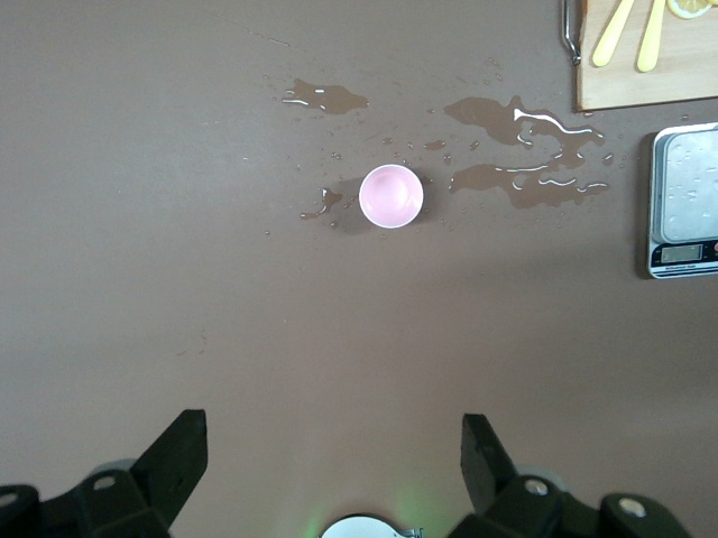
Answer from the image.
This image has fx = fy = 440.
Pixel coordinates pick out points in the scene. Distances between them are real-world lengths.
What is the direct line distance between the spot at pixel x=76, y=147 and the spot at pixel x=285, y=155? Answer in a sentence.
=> Taking depth into account, the spot at pixel x=76, y=147 and the spot at pixel x=285, y=155 are 29.1cm apart.
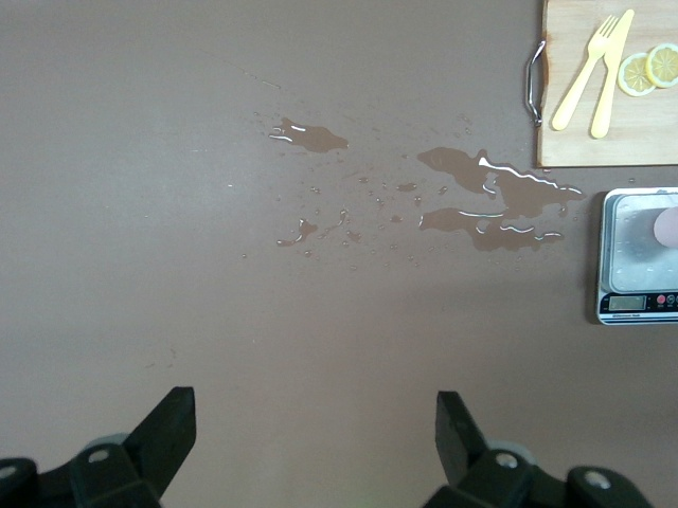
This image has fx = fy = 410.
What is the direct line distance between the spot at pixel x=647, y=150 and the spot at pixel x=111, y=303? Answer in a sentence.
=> Taking depth into account, the spot at pixel x=647, y=150 and the spot at pixel x=111, y=303 are 82.9cm apart.
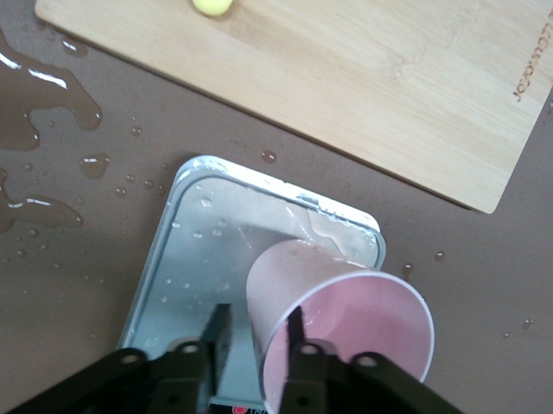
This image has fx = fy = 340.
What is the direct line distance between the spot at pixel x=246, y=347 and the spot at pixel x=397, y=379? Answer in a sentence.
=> Taking depth into account, the spot at pixel x=246, y=347 and the spot at pixel x=397, y=379 are 13.0cm apart.
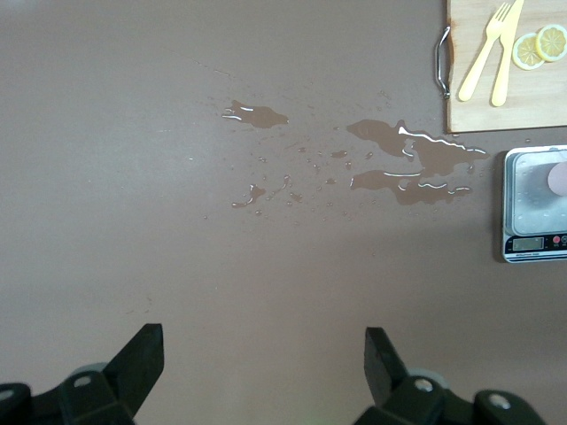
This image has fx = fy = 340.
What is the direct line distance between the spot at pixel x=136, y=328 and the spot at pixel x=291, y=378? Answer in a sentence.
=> Taking depth into account, the spot at pixel x=136, y=328 and the spot at pixel x=291, y=378 are 31.3cm apart.
